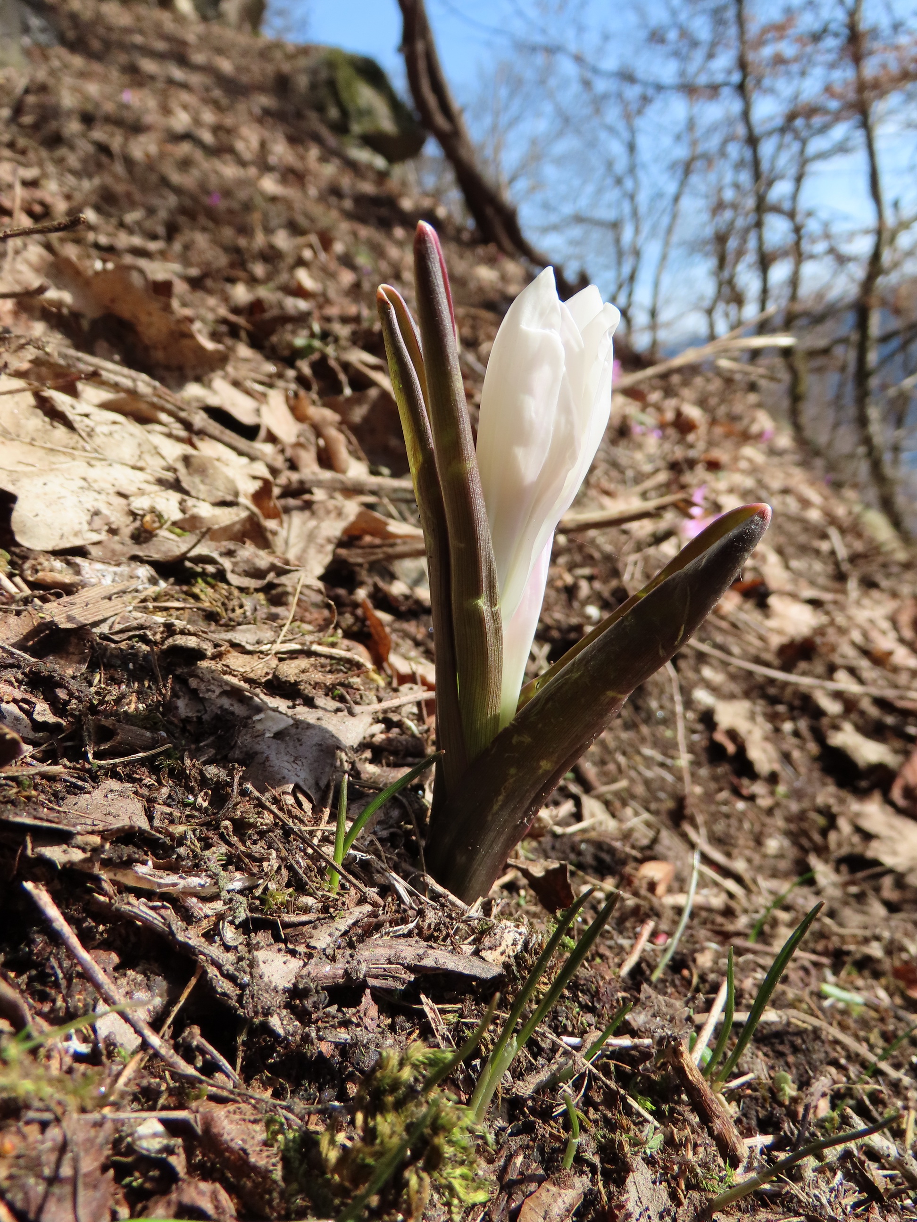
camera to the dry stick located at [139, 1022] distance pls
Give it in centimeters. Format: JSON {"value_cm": 11.2}
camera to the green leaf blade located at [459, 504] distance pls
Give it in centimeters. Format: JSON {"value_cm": 13.0}
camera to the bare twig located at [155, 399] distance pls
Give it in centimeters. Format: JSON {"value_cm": 24.0}
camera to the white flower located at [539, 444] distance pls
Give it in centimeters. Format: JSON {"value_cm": 13.4}
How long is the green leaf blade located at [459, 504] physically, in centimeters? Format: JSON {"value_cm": 8.3}
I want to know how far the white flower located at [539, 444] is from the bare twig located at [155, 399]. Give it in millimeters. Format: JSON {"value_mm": 151}
